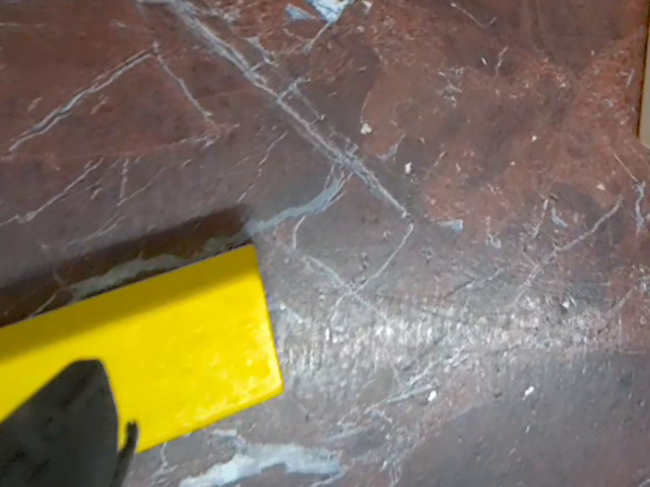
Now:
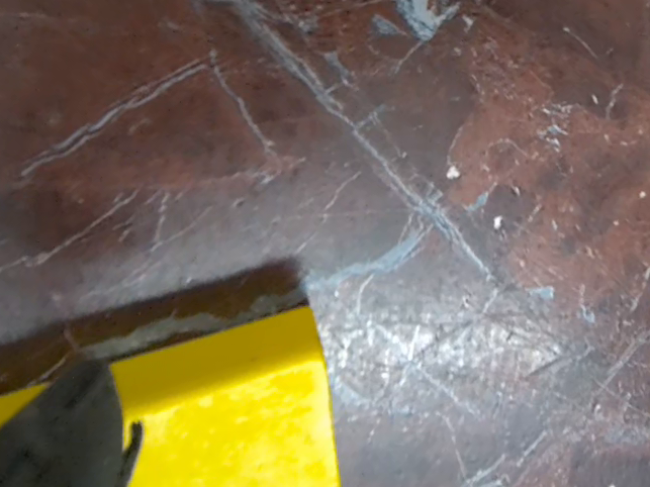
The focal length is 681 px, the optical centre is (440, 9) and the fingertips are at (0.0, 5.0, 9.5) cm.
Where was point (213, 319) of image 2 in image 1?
[173, 259]
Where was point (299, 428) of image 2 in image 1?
[245, 336]
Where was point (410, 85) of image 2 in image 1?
[323, 59]
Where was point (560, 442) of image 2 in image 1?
[481, 350]
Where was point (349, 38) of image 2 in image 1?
[267, 25]
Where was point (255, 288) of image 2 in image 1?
[206, 232]
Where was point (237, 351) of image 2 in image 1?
[191, 279]
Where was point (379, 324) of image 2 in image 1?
[313, 257]
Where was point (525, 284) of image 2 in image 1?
[436, 218]
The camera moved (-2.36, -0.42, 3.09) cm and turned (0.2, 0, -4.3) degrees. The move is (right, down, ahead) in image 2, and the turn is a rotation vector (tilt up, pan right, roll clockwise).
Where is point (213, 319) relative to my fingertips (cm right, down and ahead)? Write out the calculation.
Match in image 1: (173, 259)
Lens distortion: small
With the camera's turn undone = (173, 259) rotated by (-0.2, 0, 4.3) degrees = (155, 241)
Parallax in y = 241 − 319 = -78 px
Pixels from centre = 241 − 9 = 232 px
Depth = (focal length × move down − pixels from centre × move ahead) ÷ parallax = (681 × (-0.42) − 232 × 3.09) ÷ (-78) = (-286.02 − 716.88) ÷ (-78) = -1002.9 ÷ (-78) = 12.9 cm
Right of the camera ≈ -4.3 cm
Down from the camera ≈ 5.5 cm
From the fingertips = (right, down, depth) − fingertips = (-4.3, 5.5, 12.9) − (0.0, 5.0, 9.5) = (-4.3, 0.5, 3.4) cm
Is that point where the fingertips would close? no
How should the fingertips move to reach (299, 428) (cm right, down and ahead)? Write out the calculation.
Match in image 1: (245, 336)
Lens distortion: small
With the camera's turn undone = (245, 336) rotated by (-0.2, 0, 4.3) degrees = (221, 323)
Parallax in y = 323 − 428 = -105 px
Pixels from centre = 323 − 9 = 314 px
Depth = (focal length × move down − pixels from centre × move ahead) ÷ parallax = (681 × (-0.42) − 314 × 3.09) ÷ (-105) = (-286.02 − 970.26) ÷ (-105) = -1256.28 ÷ (-105) = 12.0 cm
Right of the camera ≈ -2.5 cm
Down from the camera ≈ 6.9 cm
From the fingertips = (right, down, depth) − fingertips = (-2.5, 6.9, 12.0) − (0.0, 5.0, 9.5) = (-2.5, 1.9, 2.5) cm
Is that point where the fingertips would close? no
